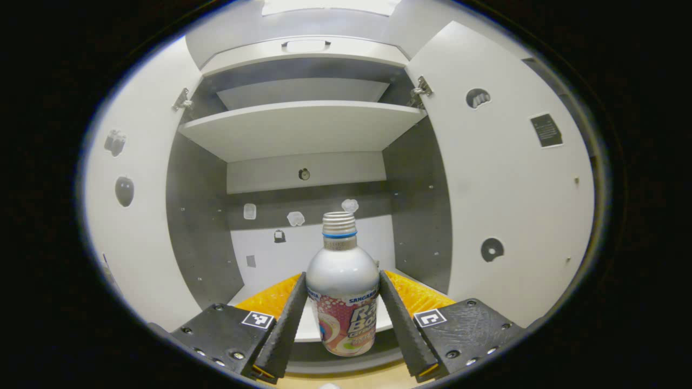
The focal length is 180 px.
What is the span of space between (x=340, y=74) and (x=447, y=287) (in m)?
0.583

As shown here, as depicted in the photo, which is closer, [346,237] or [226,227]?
[346,237]

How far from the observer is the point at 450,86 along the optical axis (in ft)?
0.612

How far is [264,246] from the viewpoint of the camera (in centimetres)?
43.2

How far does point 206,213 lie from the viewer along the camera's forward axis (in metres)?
0.296

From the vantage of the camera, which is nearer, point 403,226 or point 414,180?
point 414,180

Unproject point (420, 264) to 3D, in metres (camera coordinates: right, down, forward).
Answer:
(0.186, 0.191, 0.373)

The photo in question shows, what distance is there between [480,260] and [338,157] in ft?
1.504

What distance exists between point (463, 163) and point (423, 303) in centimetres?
23.6

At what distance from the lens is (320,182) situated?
0.483 metres

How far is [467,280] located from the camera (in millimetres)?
207

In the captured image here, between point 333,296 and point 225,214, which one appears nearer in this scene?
point 333,296

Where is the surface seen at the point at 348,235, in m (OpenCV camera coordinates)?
(0.002, 0.031, 0.121)

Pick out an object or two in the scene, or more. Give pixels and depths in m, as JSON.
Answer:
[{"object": "cabinet", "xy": [303, 124], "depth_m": 0.305}, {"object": "bottle", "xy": [343, 302], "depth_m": 0.098}]

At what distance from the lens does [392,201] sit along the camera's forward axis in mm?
503

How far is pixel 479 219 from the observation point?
198 millimetres

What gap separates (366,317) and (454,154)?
0.279 m

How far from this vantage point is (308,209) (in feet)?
1.539
